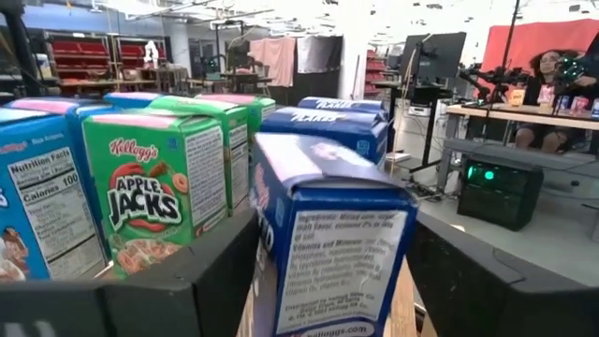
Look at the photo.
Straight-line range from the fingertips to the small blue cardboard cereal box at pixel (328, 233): 29 millimetres.
